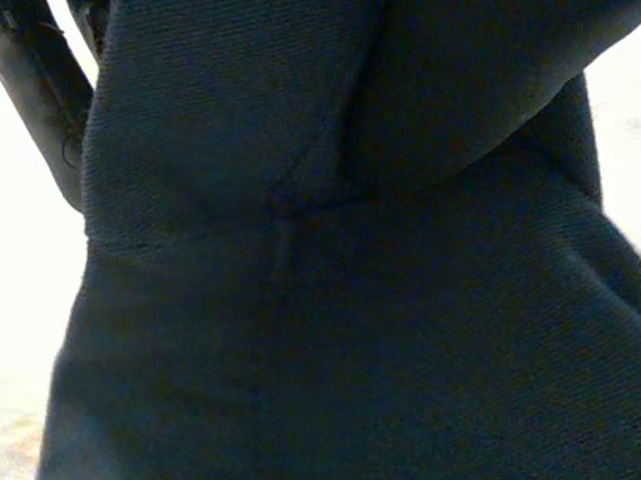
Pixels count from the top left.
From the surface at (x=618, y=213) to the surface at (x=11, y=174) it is 63 cm.
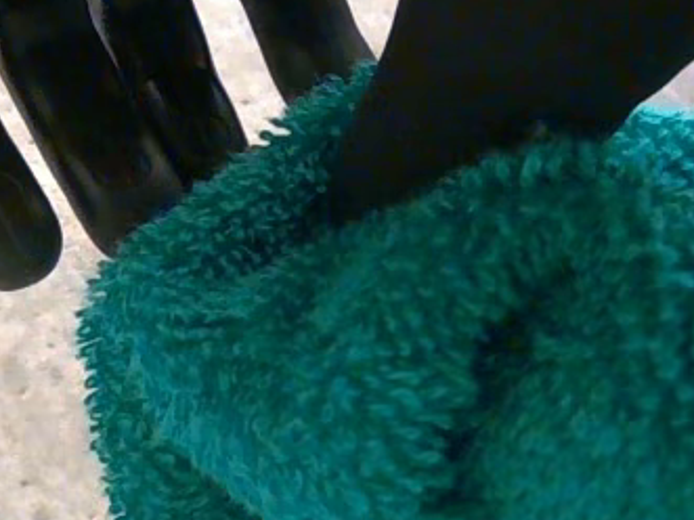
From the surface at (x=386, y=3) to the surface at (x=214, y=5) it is 23 cm.
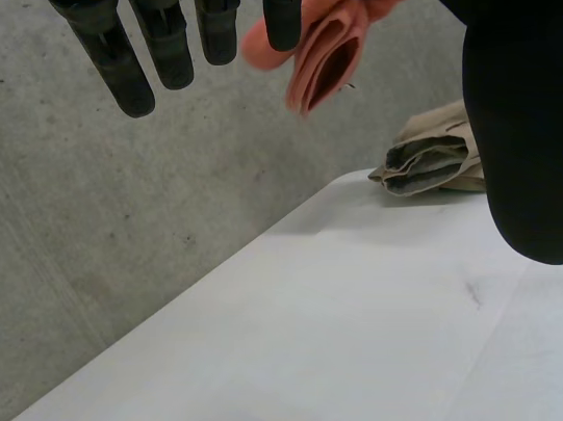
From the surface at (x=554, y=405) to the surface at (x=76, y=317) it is 63 cm.
